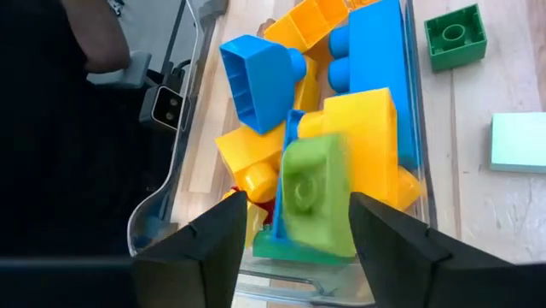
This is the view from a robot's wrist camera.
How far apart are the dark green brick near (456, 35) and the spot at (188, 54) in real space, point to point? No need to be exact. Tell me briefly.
It comes to 32 cm.
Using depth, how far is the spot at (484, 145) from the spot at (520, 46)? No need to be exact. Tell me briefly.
Just about 7 cm.
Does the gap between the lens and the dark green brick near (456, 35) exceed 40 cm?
No.
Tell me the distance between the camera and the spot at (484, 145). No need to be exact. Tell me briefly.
Close to 18 cm.
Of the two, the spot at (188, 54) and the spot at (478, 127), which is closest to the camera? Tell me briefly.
The spot at (478, 127).
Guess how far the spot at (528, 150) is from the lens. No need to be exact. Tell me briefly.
Around 15 cm.
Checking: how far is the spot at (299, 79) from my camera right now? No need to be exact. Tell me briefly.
Approximately 20 cm.
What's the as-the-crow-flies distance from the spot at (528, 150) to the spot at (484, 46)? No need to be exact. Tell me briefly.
That's roughly 7 cm.
